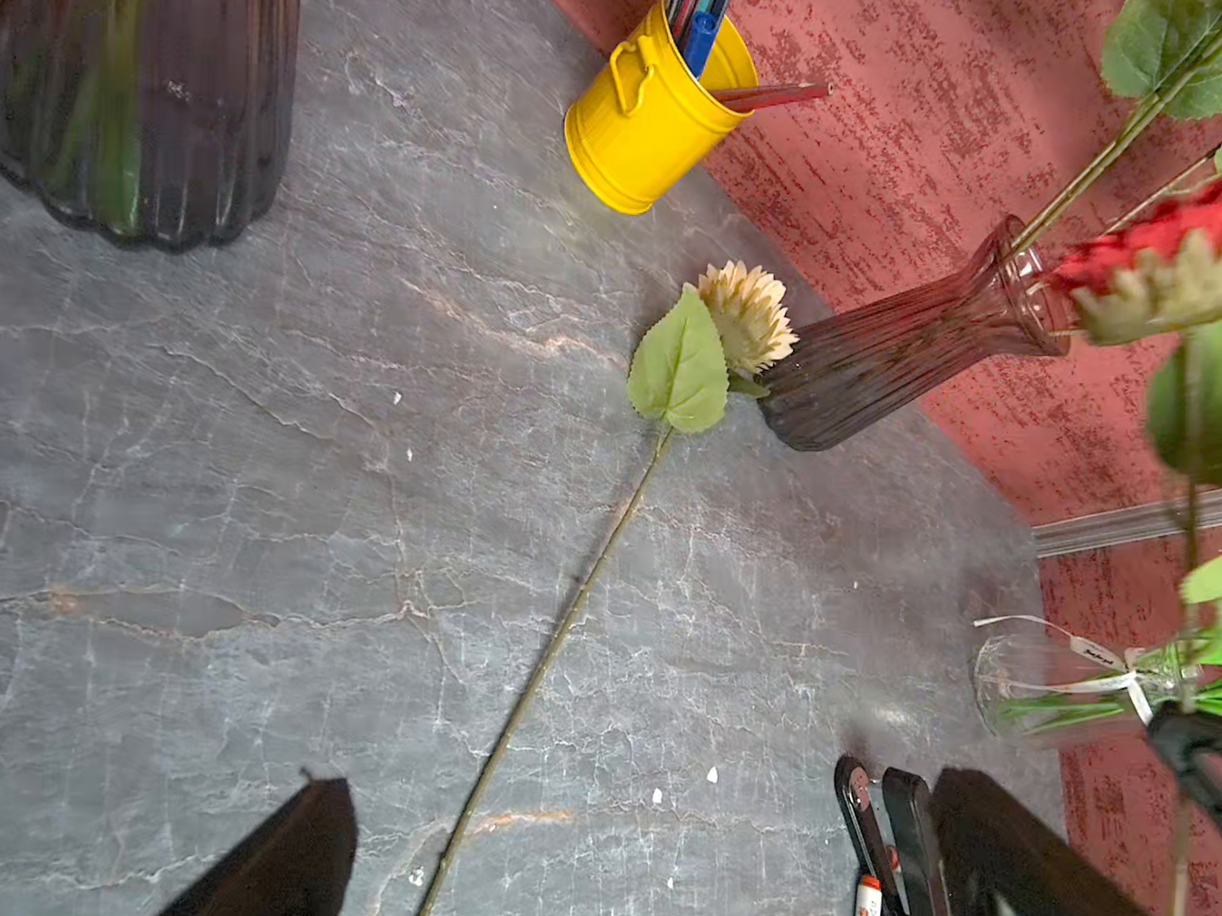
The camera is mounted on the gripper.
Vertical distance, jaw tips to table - 8.7 inches
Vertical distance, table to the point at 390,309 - 0.0 inches
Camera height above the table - 11.9 inches
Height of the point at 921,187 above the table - 5.1 inches
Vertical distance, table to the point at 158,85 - 3.5 inches
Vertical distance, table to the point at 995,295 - 7.7 inches
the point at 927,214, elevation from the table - 4.8 inches
